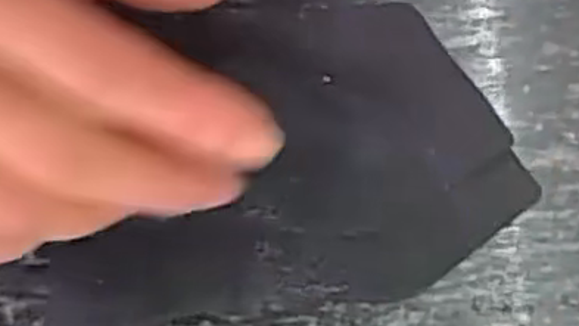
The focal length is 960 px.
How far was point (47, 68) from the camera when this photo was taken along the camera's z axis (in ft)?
0.689

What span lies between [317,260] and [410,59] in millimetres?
61

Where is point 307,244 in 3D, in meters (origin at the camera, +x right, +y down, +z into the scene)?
(0.005, 0.022, 0.259)

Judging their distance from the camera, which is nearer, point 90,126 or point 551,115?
point 90,126

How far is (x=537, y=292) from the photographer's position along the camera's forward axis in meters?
0.256

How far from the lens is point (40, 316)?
26.5cm

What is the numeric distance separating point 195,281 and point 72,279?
0.032m

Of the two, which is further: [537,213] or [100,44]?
[537,213]

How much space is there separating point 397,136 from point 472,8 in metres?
0.047

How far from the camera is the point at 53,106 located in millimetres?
212

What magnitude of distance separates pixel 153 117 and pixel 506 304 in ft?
0.352

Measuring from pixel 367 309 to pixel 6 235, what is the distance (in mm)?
94

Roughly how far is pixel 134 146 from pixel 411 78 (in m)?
0.085

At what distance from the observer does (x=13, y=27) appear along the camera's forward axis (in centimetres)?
20.8

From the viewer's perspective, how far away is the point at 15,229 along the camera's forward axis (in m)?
0.223

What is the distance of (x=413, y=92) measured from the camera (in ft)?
0.865

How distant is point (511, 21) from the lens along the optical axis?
0.898 ft

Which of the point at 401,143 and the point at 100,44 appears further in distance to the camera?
the point at 401,143

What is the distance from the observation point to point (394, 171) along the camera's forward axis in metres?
0.258

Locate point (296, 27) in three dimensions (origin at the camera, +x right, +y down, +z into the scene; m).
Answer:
(0.002, -0.039, 0.273)

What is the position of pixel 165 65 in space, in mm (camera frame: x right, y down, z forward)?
(-28, -22, 218)
